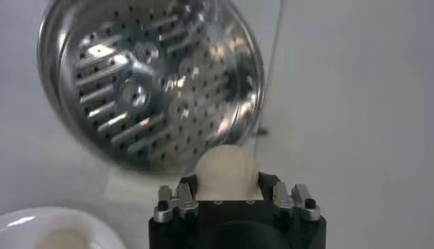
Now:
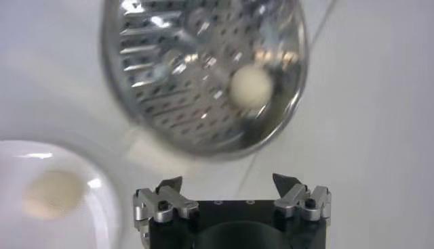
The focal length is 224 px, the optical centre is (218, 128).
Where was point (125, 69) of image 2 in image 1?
[87, 116]
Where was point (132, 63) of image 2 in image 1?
[93, 108]
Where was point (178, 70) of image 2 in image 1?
[139, 101]
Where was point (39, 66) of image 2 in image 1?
[18, 135]
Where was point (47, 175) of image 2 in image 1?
[49, 236]
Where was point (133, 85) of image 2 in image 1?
[99, 128]
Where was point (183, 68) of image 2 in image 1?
[144, 98]
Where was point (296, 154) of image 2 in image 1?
[295, 146]
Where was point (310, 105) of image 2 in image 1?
[294, 94]
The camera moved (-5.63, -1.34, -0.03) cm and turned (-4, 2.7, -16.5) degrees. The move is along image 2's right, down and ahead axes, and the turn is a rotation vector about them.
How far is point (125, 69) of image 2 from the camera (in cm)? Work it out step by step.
Same point in image 1: (87, 116)
Lens distortion: small
Corrected for the turn = (87, 116) rotated by (4, -2.7, 16.5) degrees = (82, 60)
Shift in x = 82 − 125 = -43 px
Pixels from centre = 82 − 218 = -136 px
Depth = (focal length × move right − pixels from centre × move ahead) / shift = (224 × (-5.63) − (-136) × (-0.03)) / (-43) = (-1261.12 − 4.08) / (-43) = -1265.2 / (-43) = 29.4 cm
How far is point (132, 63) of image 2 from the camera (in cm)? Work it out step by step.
Same point in image 1: (93, 108)
Lens distortion: small
Corrected for the turn = (93, 108) rotated by (4, -2.7, 16.5) degrees = (91, 54)
Shift in x = 91 − 132 = -41 px
Pixels from centre = 91 − 218 = -127 px
Depth = (focal length × move right − pixels from centre × move ahead) / shift = (224 × (-5.63) − (-127) × (-0.03)) / (-41) = (-1261.12 − 3.81) / (-41) = -1264.93 / (-41) = 30.9 cm
